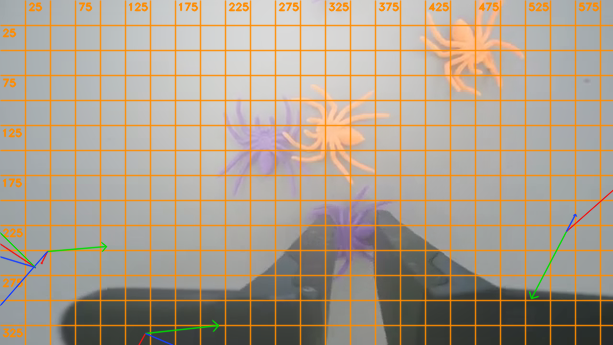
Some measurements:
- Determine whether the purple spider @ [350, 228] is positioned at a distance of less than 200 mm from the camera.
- yes
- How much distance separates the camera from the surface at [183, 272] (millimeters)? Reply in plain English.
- Looks like 104 mm.
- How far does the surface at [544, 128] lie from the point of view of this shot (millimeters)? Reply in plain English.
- Roughly 108 mm.
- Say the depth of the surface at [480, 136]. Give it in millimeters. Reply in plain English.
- About 107 mm from the camera.
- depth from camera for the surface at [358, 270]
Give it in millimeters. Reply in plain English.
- The surface at [358, 270] sits about 107 mm away.
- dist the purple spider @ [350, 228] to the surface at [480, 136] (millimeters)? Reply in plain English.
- I get 55 mm.
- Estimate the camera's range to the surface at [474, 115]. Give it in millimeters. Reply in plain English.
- 107 mm from the camera.
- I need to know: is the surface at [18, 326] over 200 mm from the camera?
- no
